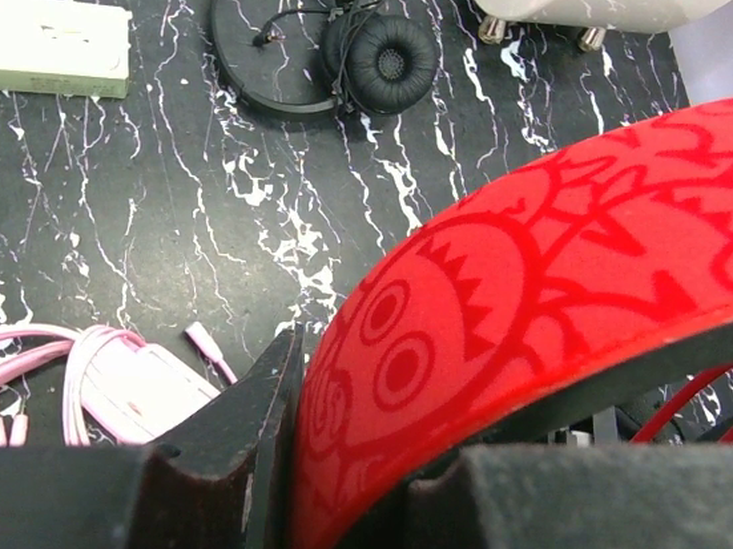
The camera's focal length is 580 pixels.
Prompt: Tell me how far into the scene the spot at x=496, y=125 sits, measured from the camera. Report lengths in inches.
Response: ~22 inches

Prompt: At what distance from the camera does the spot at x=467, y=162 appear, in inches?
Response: ~21 inches

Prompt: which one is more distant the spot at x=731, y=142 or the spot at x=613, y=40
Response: the spot at x=613, y=40

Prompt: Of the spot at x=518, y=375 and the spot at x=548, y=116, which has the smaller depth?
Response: the spot at x=518, y=375

